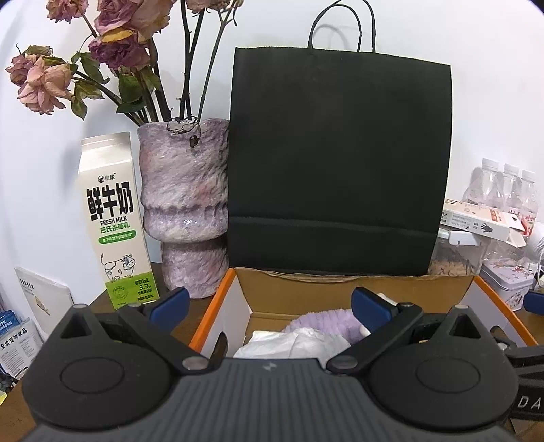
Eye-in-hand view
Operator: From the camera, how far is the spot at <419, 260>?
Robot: 27.1cm
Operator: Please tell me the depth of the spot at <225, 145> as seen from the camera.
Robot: 28.6cm
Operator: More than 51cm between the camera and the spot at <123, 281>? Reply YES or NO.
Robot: NO
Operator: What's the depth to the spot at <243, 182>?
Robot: 27.8cm
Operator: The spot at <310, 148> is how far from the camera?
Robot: 25.8cm
